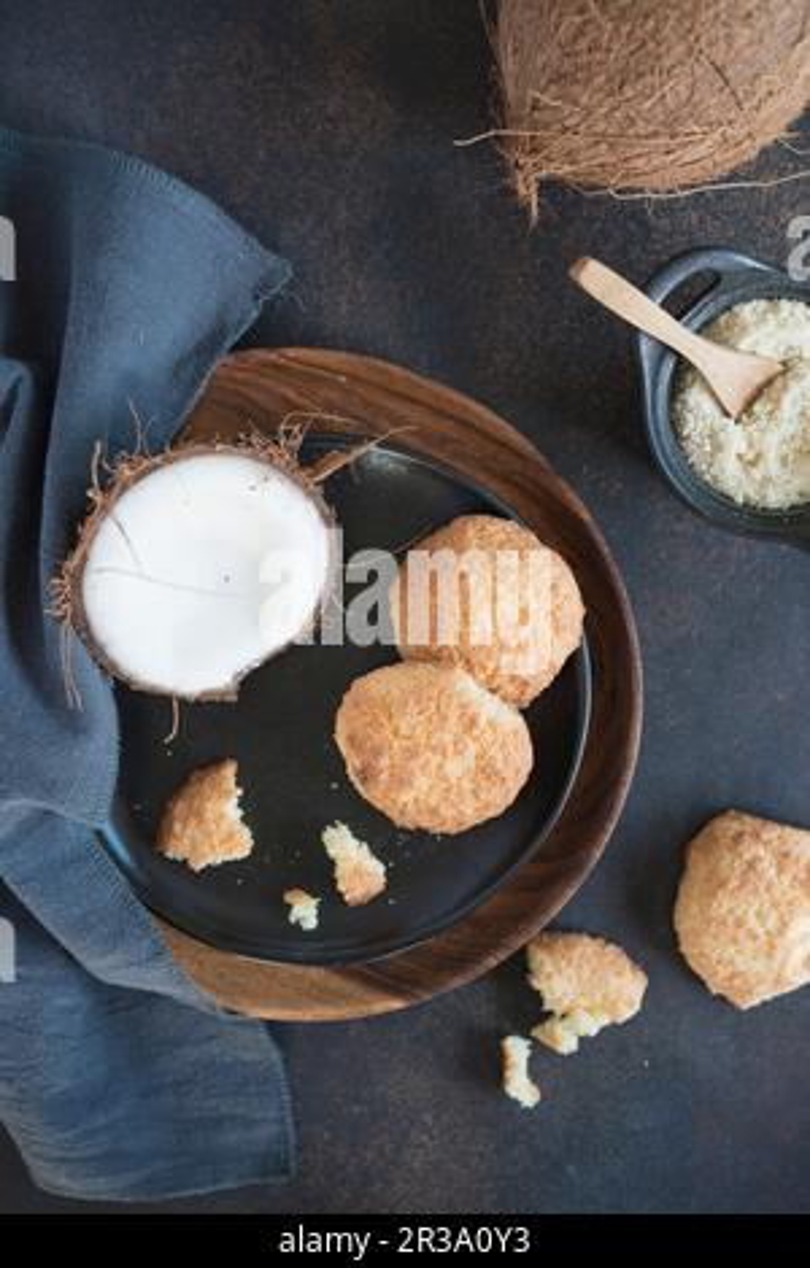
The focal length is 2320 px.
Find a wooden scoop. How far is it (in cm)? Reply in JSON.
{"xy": [679, 338], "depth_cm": 85.3}
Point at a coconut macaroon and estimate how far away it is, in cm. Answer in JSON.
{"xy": [433, 745], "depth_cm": 85.6}
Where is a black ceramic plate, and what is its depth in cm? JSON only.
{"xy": [319, 778], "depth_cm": 88.5}
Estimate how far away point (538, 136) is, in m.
0.820
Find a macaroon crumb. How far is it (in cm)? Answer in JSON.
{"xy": [581, 988], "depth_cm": 92.4}
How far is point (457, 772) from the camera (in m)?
0.857
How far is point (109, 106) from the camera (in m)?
0.905
